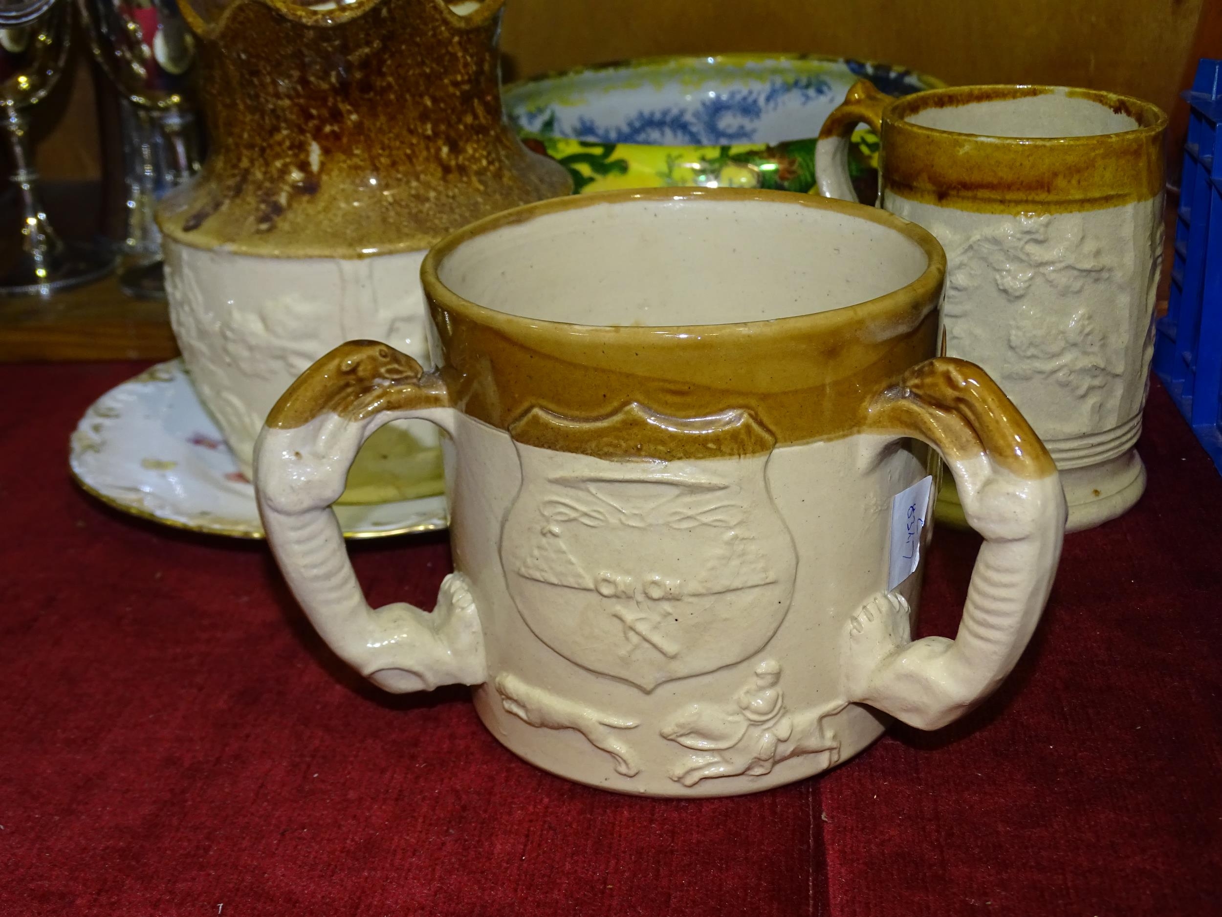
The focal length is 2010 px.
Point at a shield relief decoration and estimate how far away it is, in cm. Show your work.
Position in the image: (648, 547)
Opposite edges: (516, 498), (792, 598)
Size in the image = sqrt((792 - 516)^2 + (598 - 498)^2) = 294 px
Physical size ≈ 8.1 cm
Depth = focal length * physical size / size in the image = 2010 * 8.1 / 294 = 55.4 cm
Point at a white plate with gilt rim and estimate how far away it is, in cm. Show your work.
Position in the image: (193, 466)
Opposite edges: (76, 429), (439, 528)
Size in the image = sqrt((439 - 76)^2 + (528 - 429)^2) = 376 px
Physical size ≈ 14.7 cm
Depth = focal length * physical size / size in the image = 2010 * 14.7 / 376 = 78.6 cm
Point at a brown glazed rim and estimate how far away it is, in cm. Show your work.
Position in the image: (644, 334)
Opposite edges: (421, 272), (945, 264)
Size in the image = sqrt((945 - 421)^2 + (272 - 264)^2) = 524 px
Physical size ≈ 14.6 cm
Depth = focal length * physical size / size in the image = 2010 * 14.6 / 524 = 56.0 cm
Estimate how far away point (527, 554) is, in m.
0.57
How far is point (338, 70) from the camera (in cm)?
68.0
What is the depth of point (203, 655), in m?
0.69
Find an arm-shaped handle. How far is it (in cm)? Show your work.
Position in the image: (1002, 563)
Opposite edges: (936, 727), (991, 379)
Size in the image = sqrt((991 - 936)^2 + (727 - 379)^2) = 352 px
Physical size ≈ 9.5 cm
Depth = focal length * physical size / size in the image = 2010 * 9.5 / 352 = 54.2 cm
